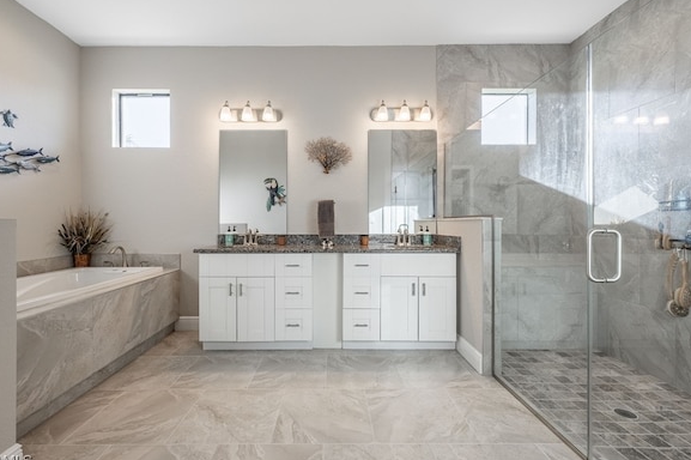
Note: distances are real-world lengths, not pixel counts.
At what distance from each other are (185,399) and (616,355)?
8.40 feet

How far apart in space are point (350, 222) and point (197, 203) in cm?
157

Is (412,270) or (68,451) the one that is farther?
(412,270)

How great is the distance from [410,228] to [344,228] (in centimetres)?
66

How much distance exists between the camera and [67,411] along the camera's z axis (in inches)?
81.4

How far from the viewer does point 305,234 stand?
11.8 ft

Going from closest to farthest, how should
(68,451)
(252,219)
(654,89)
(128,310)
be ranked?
(68,451) → (654,89) → (128,310) → (252,219)

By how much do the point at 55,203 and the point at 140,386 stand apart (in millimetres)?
2018

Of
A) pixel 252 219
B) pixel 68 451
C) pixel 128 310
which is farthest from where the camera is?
pixel 252 219

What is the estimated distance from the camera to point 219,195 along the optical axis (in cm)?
357

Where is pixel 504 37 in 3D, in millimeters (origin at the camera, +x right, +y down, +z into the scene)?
(1527, -1854, 3449)

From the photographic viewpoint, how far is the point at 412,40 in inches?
136

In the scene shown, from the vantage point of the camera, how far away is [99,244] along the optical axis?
3498mm

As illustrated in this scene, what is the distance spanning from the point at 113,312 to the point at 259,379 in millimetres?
1155

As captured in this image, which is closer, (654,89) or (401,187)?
(654,89)

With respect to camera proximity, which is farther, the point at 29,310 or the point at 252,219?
the point at 252,219

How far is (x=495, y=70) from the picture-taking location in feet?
11.8

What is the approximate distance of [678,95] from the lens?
1.95m

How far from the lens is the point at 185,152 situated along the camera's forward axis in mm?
3556

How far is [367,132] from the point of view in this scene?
11.8 ft

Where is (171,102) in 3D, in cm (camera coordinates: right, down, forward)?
(-176, -129, 352)

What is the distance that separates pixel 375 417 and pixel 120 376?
1842 mm

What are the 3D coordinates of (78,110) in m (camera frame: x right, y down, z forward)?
(-2.69, -1.20, 3.47)
